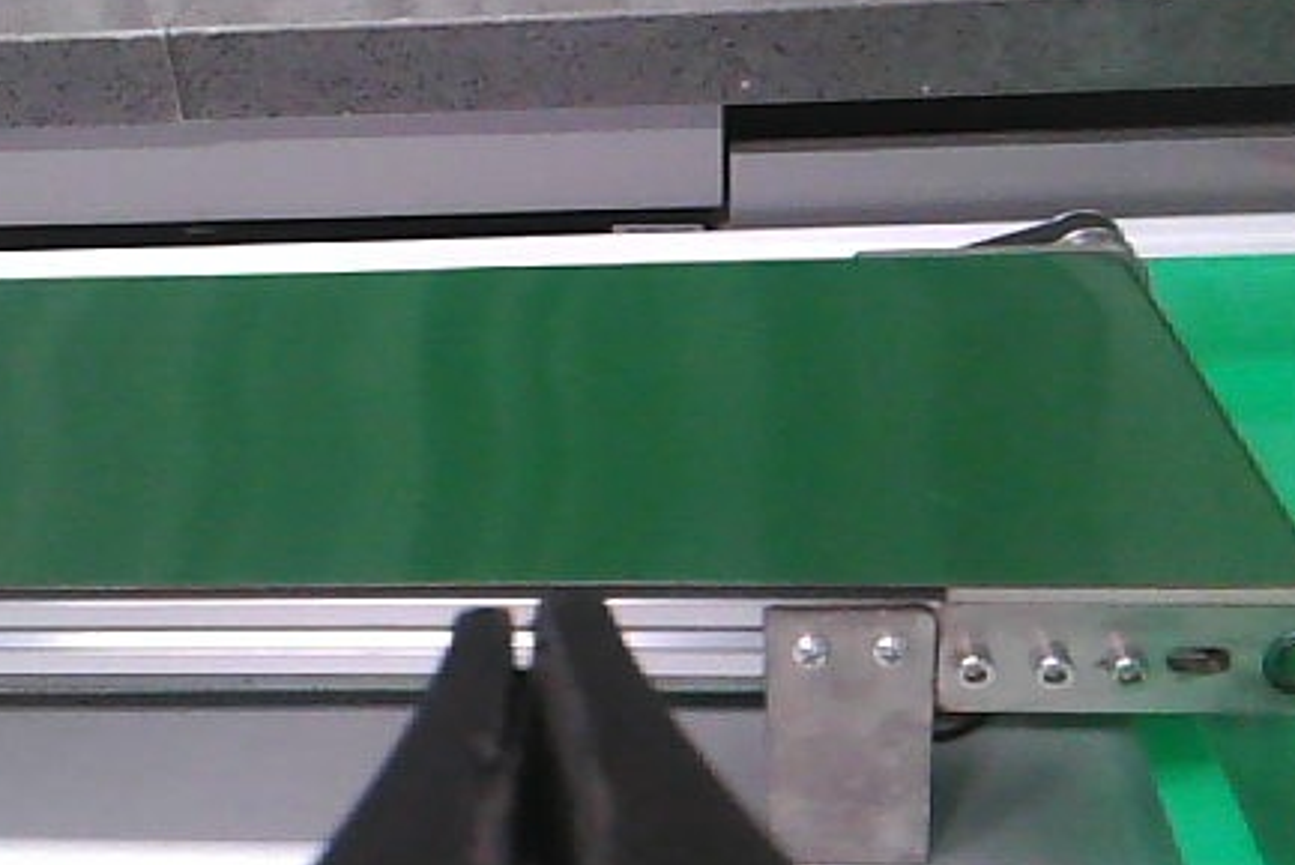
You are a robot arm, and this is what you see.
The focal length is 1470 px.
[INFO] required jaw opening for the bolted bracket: 0.033 metres
